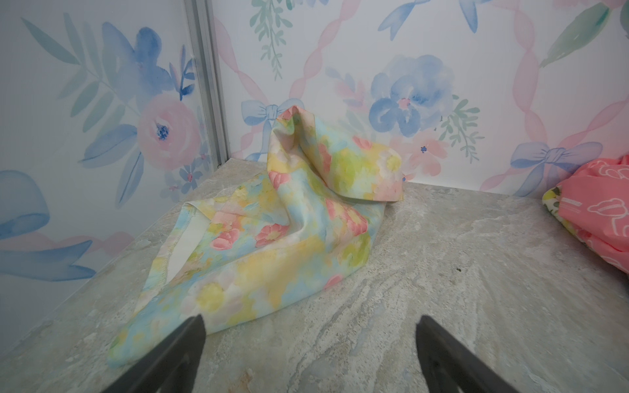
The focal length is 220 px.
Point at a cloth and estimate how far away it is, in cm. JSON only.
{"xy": [228, 274], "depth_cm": 18.4}
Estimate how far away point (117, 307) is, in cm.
21.2
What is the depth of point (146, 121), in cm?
34.2
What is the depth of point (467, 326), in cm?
21.7
